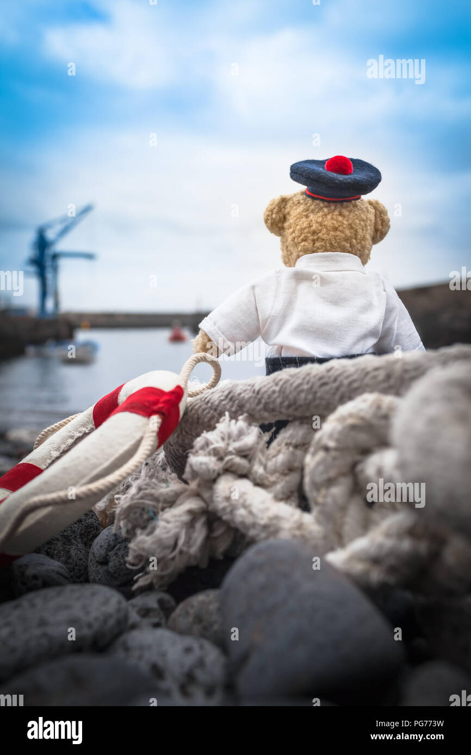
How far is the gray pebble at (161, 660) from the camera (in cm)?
29.1
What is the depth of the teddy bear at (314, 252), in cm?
47.2
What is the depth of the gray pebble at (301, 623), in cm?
25.9
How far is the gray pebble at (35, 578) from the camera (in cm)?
38.5
